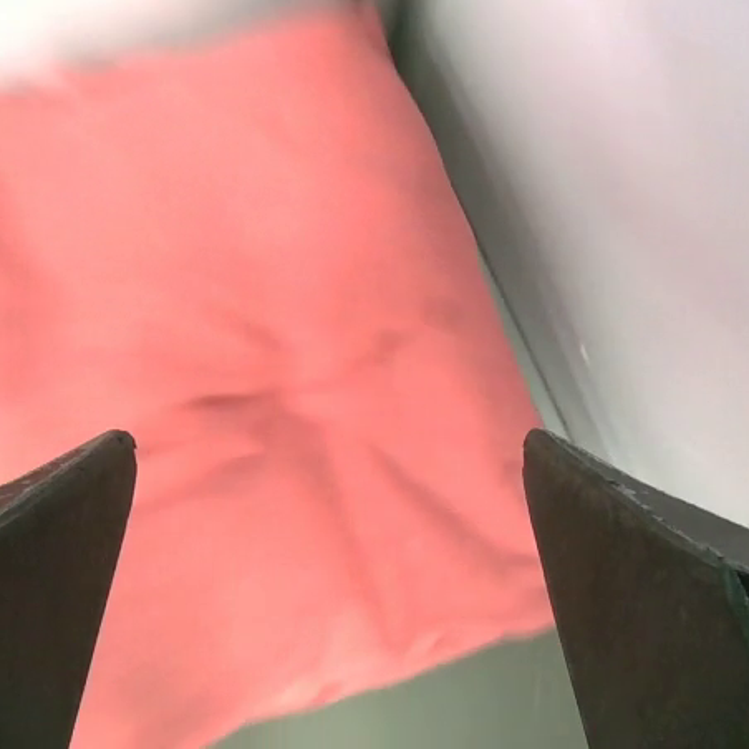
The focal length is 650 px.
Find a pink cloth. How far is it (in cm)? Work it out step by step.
Position in the image: (202, 251)
Endpoints: (106, 70), (330, 700)
Span in pixels = √((330 − 106)² + (700 − 70)²) = 669 px
Real span ≈ 26.4 cm
Distance = focal length × real span ÷ span in pixels = 650 × 26.4 ÷ 669 = 25.7 cm
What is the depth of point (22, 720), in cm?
9.5
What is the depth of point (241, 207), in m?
0.272
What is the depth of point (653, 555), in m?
0.089
